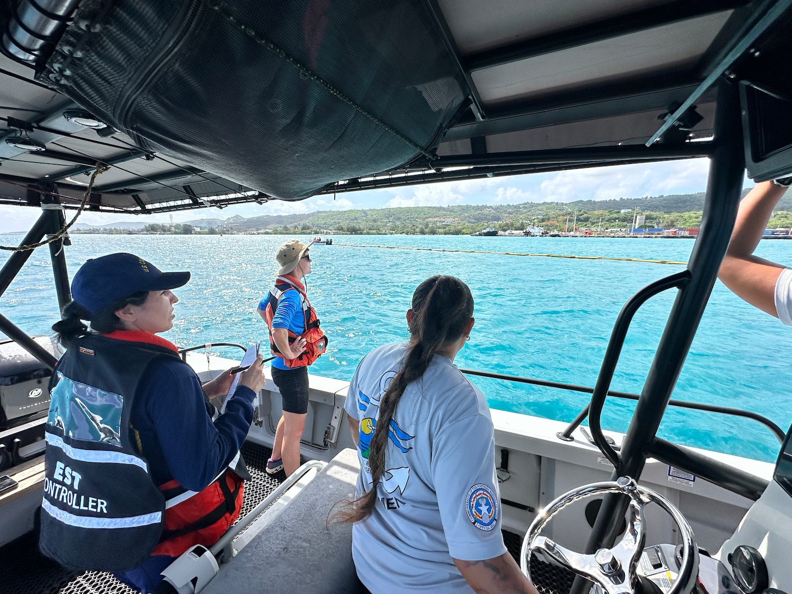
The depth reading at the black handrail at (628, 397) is 5.8 feet.
